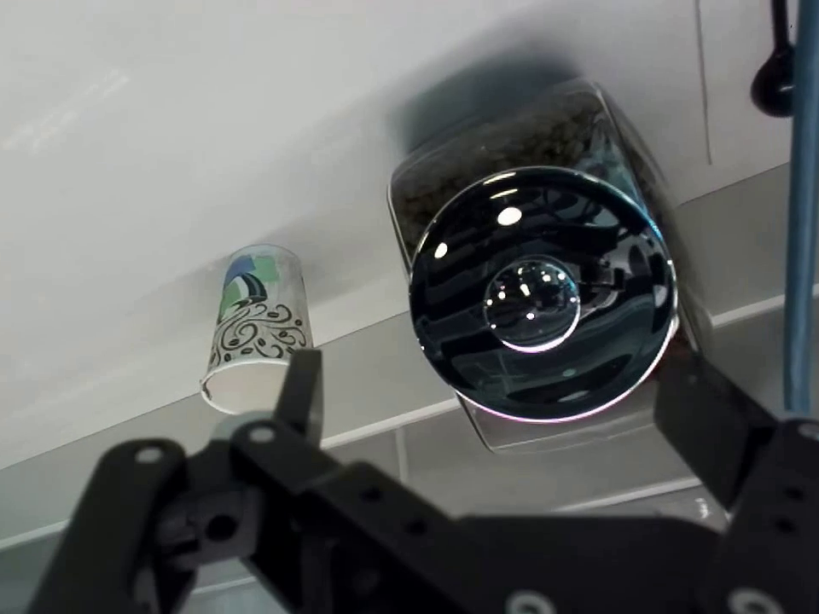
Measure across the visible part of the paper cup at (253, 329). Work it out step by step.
Actual size ≈ 7.3 cm
Opposite edges: (216, 321), (313, 344)
Apparent size = √((313 - 216)² + (344 - 321)²) = 100 px
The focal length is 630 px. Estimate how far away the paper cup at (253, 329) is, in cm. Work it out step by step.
Distance = focal length · actual size / apparent size = 630 · 7.3 / 100 = 46.0 cm
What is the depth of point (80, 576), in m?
0.081
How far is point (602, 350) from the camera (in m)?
0.295
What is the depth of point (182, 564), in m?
0.110
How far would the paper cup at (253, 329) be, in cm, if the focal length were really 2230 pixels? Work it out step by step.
Distance = focal length · actual size / apparent size = 2230 · 7.3 / 100 = 162.8 cm
